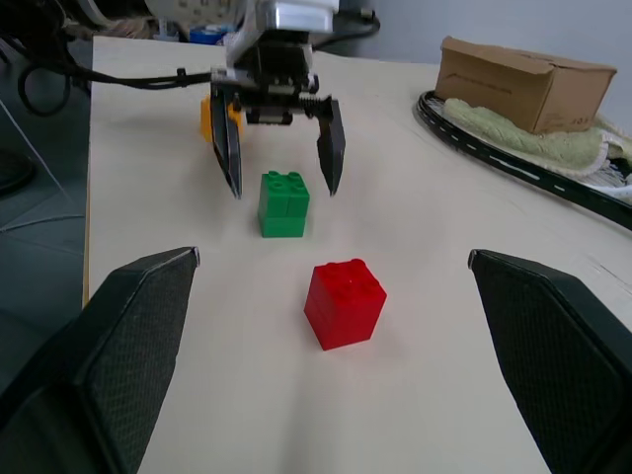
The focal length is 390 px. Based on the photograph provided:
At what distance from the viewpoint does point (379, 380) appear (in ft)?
0.640

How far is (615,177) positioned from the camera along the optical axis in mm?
490

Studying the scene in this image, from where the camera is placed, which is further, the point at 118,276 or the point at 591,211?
the point at 591,211

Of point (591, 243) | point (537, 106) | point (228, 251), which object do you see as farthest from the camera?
point (537, 106)

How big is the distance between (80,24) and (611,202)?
1.690ft

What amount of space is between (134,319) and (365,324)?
0.505 feet

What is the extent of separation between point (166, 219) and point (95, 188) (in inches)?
2.53

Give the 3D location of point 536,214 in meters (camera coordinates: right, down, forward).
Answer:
(0.216, -0.020, 0.372)

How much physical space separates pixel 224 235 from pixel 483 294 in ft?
0.664

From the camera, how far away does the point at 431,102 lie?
620 mm

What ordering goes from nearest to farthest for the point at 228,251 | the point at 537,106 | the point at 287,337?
1. the point at 287,337
2. the point at 228,251
3. the point at 537,106

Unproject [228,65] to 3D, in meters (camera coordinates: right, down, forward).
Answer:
(-0.059, -0.121, 0.276)

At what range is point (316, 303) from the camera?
208 mm

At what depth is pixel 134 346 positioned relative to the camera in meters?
0.065

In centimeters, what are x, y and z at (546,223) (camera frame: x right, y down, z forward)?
(21.9, -1.2, 36.0)

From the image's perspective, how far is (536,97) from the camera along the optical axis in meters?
0.486

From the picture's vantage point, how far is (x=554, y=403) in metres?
0.067

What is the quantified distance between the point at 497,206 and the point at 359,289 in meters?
0.240

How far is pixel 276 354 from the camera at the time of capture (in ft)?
0.653

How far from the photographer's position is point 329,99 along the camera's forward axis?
0.939ft

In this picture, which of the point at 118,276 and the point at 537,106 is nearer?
the point at 118,276

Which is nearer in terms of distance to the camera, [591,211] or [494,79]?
[591,211]

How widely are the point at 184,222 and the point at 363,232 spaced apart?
132 millimetres
